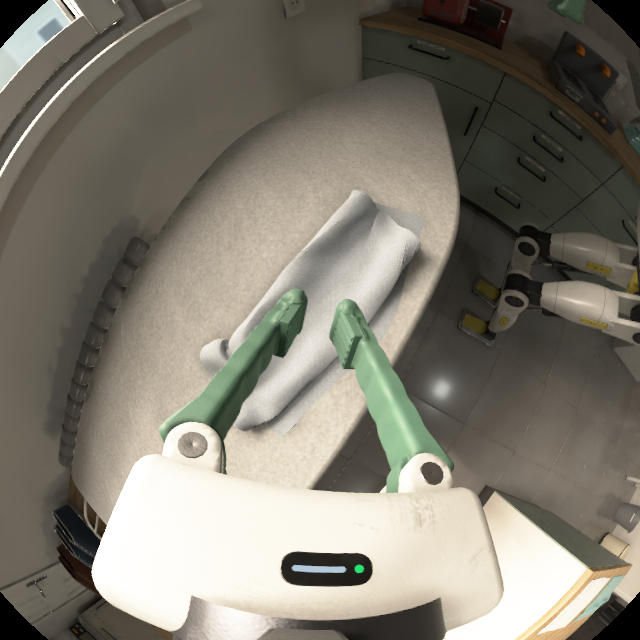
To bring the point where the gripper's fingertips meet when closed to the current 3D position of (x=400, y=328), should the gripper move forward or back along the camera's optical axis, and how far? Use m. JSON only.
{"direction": "forward", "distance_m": 0.078}

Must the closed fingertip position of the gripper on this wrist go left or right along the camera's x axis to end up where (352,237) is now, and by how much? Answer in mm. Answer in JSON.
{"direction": "right", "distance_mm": 37}

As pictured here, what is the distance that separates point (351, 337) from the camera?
140mm

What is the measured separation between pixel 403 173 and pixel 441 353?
97.8 centimetres

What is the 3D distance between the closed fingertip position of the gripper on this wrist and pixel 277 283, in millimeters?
100

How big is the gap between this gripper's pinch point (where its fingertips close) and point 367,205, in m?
0.159

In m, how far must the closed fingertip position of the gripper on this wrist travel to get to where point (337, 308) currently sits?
0.017

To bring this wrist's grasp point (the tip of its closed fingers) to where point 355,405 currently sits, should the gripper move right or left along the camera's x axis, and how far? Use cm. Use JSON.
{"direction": "right", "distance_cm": 3.7}

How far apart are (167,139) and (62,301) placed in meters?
0.385

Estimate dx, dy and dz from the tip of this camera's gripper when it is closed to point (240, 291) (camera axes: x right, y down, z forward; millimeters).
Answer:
(-91, -29, 103)

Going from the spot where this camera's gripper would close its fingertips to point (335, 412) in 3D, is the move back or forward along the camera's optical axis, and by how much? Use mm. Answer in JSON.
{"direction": "forward", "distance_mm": 72}

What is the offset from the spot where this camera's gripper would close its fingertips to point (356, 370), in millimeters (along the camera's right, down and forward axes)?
(21, 32, -35)

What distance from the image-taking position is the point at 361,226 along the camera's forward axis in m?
0.270

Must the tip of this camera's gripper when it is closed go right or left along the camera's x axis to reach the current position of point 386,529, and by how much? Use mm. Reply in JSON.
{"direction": "right", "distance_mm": 16}

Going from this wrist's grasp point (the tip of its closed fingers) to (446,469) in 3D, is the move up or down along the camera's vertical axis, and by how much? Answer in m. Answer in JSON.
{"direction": "down", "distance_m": 0.055}

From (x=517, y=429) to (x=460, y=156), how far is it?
138.6 cm

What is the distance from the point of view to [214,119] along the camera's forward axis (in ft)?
1.353

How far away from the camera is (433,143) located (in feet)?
0.953

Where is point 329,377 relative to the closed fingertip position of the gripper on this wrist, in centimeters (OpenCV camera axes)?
(1.0, 6.2, 7.7)

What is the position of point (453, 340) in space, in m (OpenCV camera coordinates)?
(0.631, 0.097, 1.080)
